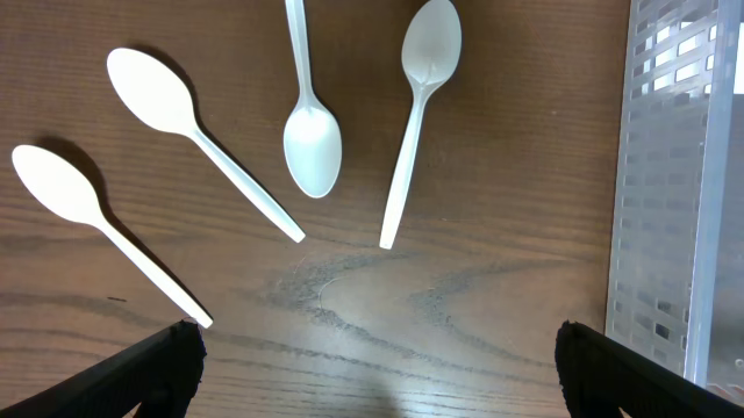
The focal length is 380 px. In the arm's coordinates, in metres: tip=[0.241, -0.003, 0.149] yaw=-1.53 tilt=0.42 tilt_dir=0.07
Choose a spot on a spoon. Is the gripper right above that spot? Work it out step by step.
Spoon: at (151, 88)
Spot straight below the gripper: (376, 251)
Gap right in the image ≈ -0.148 m
Gap up in the image ≈ 0.106 m
Image right, in the arm's axes = (cos(yaw), sin(yaw)) = (cos(-1.53), sin(-1.53)) = (0.041, -0.999)
Image up, in the arm's axes = (-sin(yaw), cos(yaw)) = (0.999, 0.041)
Move = gap right × image right + gap up × image up = -0.148 × (0.041, -0.999) + 0.106 × (0.999, 0.041) = (0.100, 0.152) m
Target = tip + move = (0.241, -0.003) + (0.100, 0.152) = (0.341, 0.149) m
Length of the move = √(0.100² + 0.152²) = 0.182 m
Lined up (within 0.02 m)? 0.182 ≥ 0.02, so no
